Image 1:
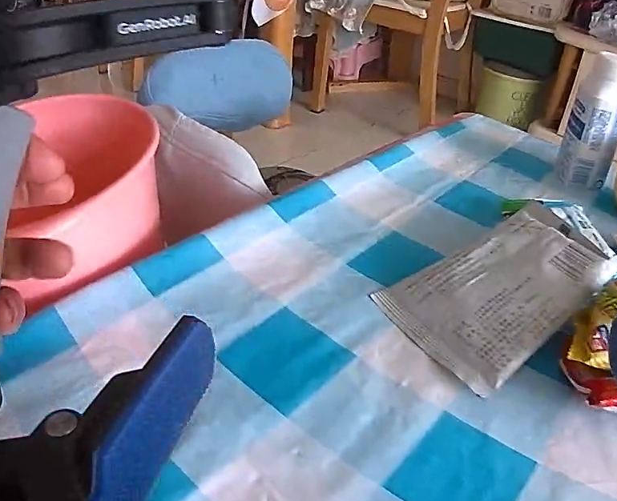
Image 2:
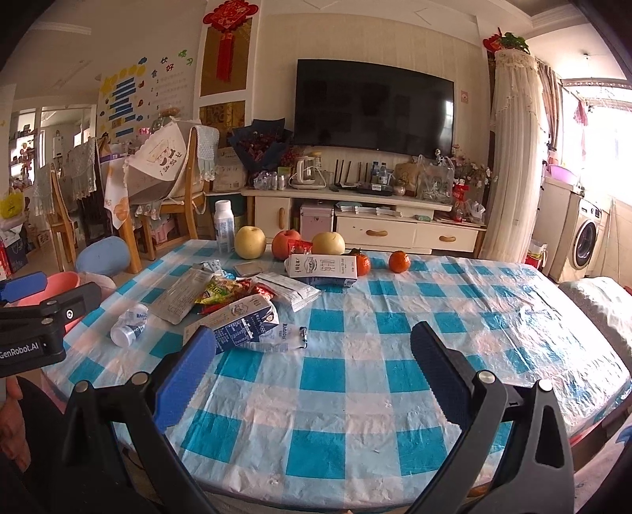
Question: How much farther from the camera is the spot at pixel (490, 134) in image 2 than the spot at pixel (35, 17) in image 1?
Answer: 1317 millimetres

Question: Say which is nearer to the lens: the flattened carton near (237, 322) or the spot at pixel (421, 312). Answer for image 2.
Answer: the flattened carton near (237, 322)

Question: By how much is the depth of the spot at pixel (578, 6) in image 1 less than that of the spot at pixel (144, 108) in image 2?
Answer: 380 millimetres

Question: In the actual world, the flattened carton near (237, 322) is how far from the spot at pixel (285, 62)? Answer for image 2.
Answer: 1928 millimetres

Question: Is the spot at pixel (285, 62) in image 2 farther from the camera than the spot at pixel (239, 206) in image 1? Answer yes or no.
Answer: yes

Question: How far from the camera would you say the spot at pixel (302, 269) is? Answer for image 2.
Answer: 477 millimetres

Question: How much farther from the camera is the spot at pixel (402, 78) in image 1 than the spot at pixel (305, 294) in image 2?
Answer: 1527 millimetres

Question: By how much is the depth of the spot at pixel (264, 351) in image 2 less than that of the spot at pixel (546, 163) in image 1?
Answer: 169 millimetres

